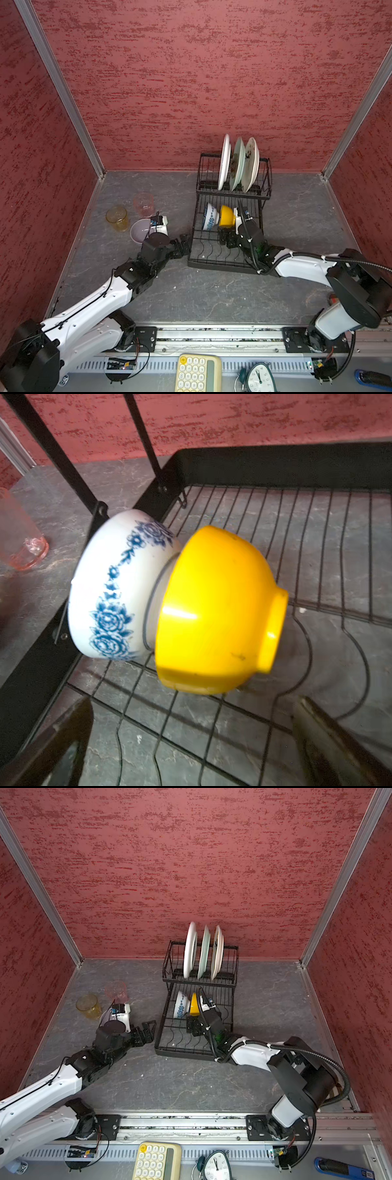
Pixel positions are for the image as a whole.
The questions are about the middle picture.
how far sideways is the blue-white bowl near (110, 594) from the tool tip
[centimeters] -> left by 4.5 cm
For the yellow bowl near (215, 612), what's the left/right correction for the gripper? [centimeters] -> right by 1.4 cm
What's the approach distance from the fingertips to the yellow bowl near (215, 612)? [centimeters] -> 3.2 cm
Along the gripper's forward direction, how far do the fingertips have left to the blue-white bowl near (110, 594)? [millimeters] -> 55 mm
